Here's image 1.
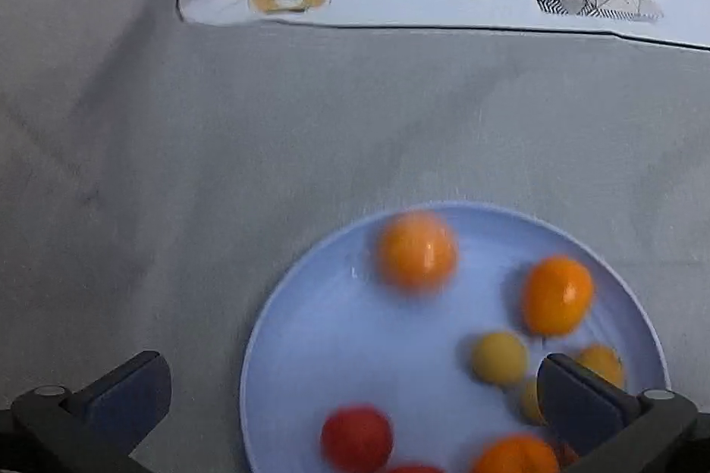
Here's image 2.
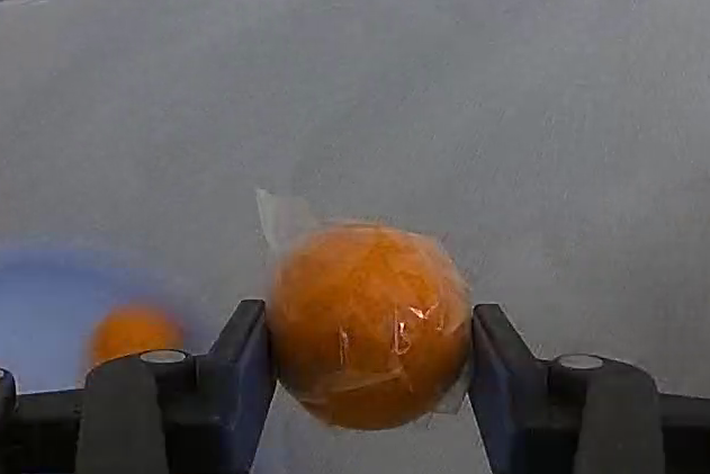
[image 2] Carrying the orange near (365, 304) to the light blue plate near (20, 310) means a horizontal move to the left in the frame.
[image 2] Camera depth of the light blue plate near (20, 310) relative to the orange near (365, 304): farther.
